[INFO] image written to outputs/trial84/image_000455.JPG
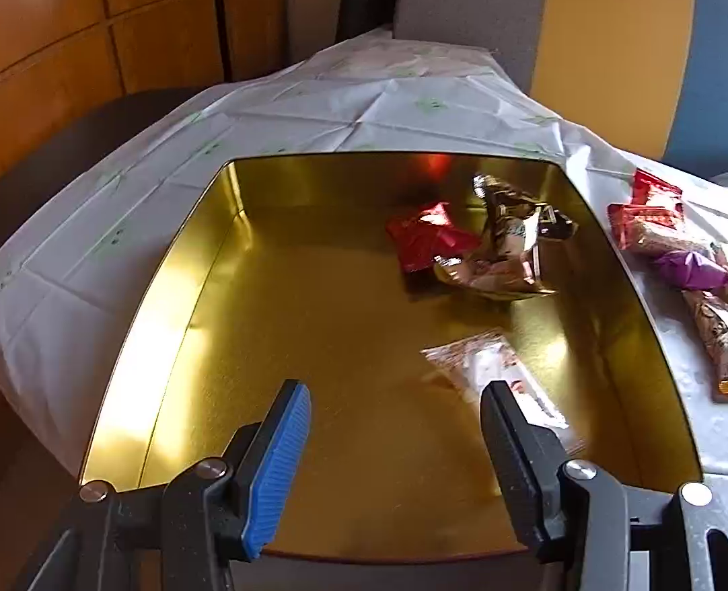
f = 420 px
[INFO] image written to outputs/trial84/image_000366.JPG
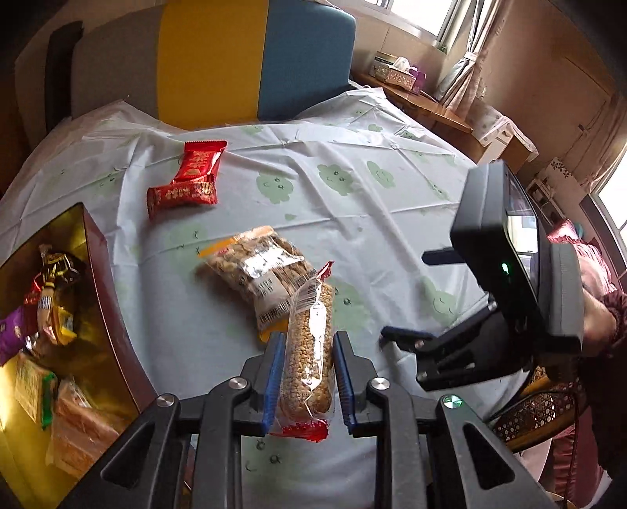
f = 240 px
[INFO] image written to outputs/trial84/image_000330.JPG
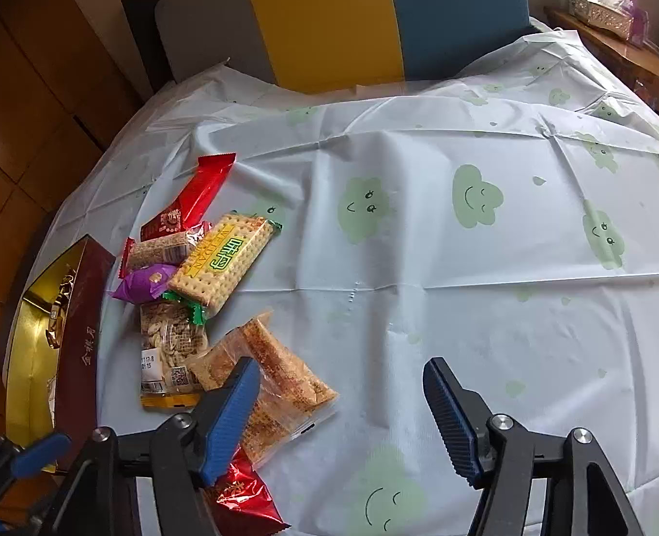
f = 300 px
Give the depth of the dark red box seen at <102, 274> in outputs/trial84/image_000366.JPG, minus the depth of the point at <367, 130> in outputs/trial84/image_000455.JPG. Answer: -303mm.
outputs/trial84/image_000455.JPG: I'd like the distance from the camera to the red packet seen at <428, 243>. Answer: 275mm.
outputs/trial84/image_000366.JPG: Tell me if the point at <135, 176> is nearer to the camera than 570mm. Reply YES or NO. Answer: YES.
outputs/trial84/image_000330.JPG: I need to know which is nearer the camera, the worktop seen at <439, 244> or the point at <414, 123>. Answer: The worktop seen at <439, 244>.
